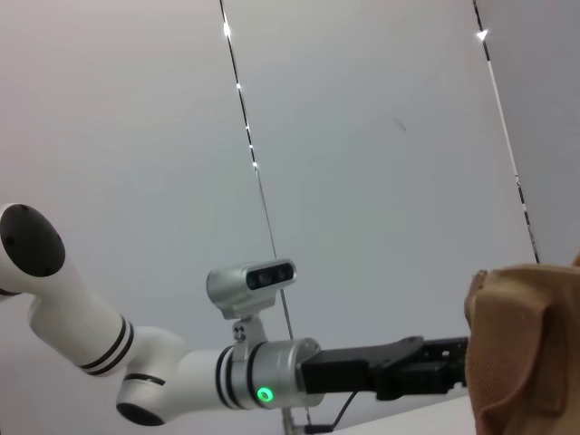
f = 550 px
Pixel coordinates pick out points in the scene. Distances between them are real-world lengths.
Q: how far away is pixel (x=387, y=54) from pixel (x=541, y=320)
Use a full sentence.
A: Pixel (x=387, y=54) lies at a distance from pixel (x=541, y=320) of about 0.666 metres.
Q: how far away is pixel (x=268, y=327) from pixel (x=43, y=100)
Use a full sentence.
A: Pixel (x=268, y=327) lies at a distance from pixel (x=43, y=100) of about 0.462 metres.
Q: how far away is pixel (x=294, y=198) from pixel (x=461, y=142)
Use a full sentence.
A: Pixel (x=294, y=198) lies at a distance from pixel (x=461, y=142) of about 0.282 metres.
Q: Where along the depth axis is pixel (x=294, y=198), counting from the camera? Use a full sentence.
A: The distance from the camera to pixel (x=294, y=198) is 0.836 metres.
